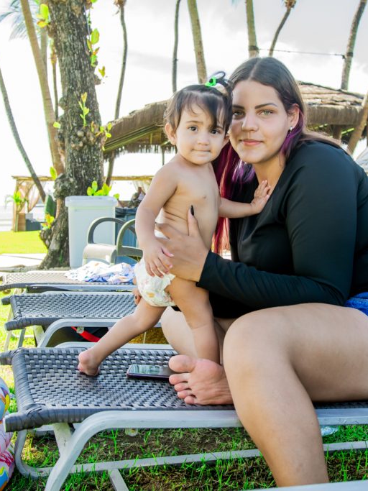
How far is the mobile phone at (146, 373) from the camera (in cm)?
206.2
